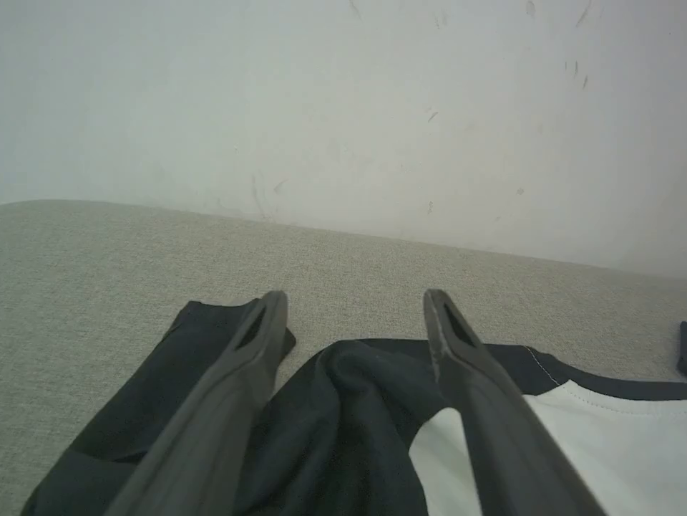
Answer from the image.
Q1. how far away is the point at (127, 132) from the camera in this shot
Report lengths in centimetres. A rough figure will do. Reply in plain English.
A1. The point at (127, 132) sits 51 cm from the camera.

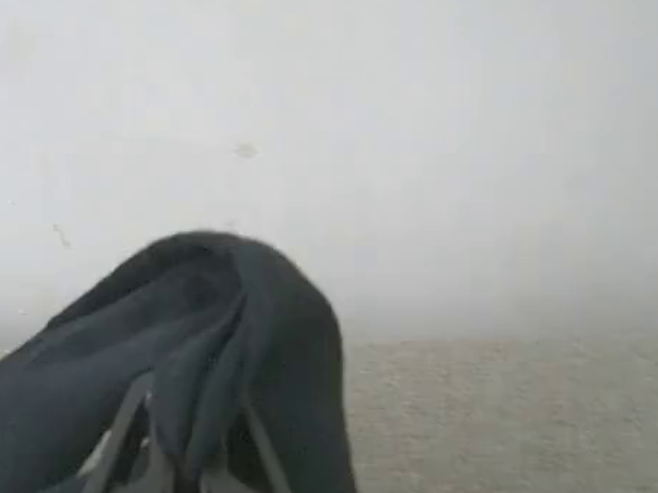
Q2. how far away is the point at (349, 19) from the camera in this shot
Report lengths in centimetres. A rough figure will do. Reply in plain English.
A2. The point at (349, 19) sits 32 cm from the camera.

